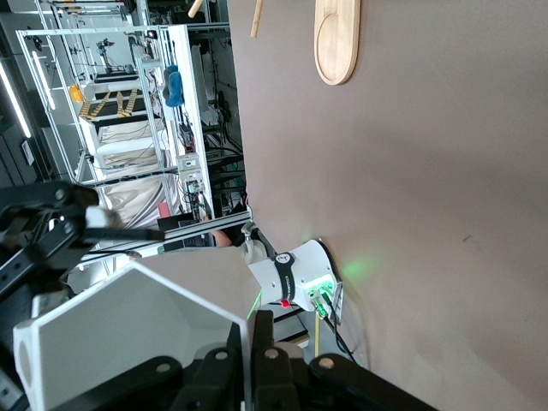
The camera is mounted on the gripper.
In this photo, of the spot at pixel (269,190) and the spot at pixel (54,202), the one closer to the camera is the spot at pixel (54,202).
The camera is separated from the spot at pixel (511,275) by 17.1 in.
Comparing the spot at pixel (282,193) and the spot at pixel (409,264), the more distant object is the spot at pixel (282,193).
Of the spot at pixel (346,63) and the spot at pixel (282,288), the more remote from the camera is the spot at pixel (282,288).
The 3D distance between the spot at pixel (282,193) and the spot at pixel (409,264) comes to 23.9 in.
